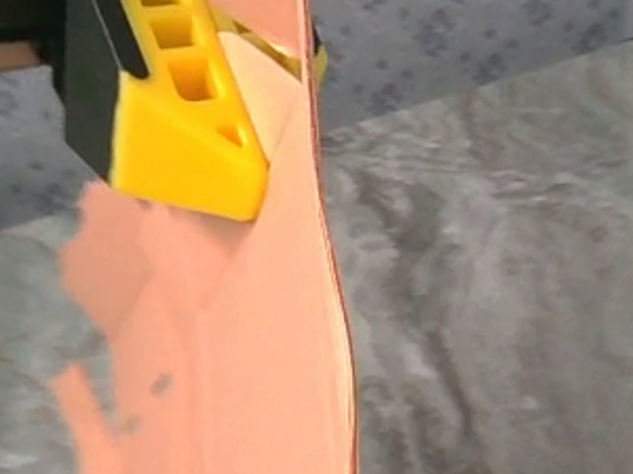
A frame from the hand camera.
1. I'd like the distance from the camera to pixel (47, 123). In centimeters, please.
77.7 cm.
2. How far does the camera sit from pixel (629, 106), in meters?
0.734 m.
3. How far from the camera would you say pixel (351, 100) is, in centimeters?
85.1 cm.
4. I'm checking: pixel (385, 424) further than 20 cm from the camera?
Yep.
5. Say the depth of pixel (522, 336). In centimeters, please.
55.4 cm.
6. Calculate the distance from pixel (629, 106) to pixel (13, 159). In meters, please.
0.566 m.
